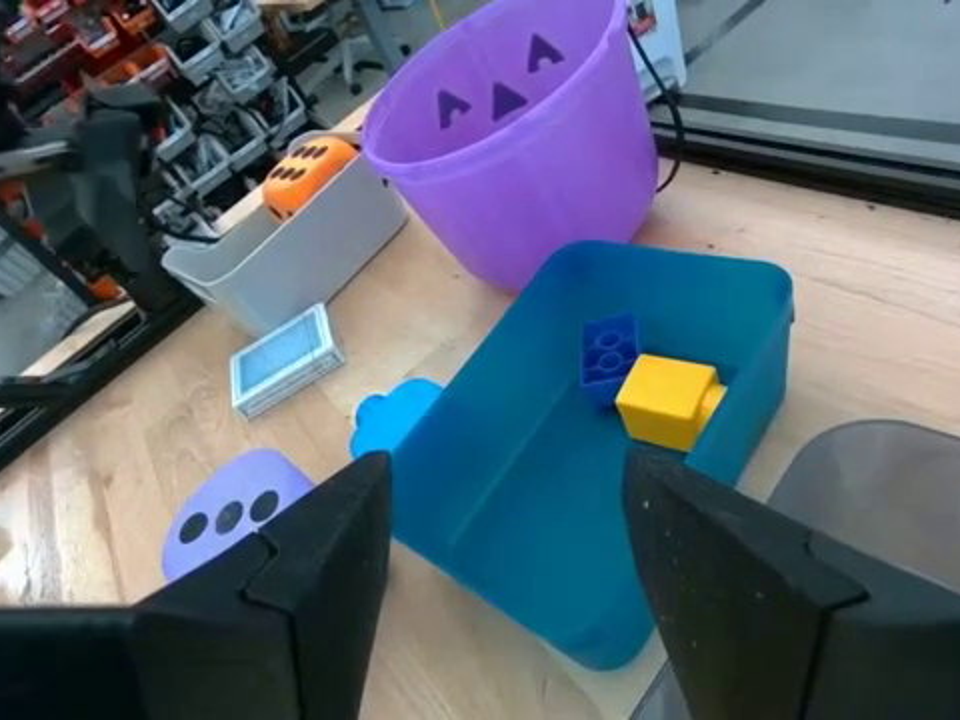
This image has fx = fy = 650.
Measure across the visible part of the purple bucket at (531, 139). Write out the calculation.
Actual span: about 14.8 cm
Edges: (401, 194), (638, 84)
Span in the image = sqrt((638 - 401)^2 + (194 - 84)^2) = 261 px
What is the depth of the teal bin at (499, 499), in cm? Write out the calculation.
Actual span: about 19.1 cm
Edges: (489, 600), (686, 252)
Span in the image = sqrt((686 - 489)^2 + (600 - 252)^2) = 400 px
Distance = focal length * actual span / span in the image = 650 * 19.1 / 400 = 31.0 cm
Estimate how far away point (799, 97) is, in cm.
172.0
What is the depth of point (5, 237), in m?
2.356
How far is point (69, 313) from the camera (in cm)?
262.8
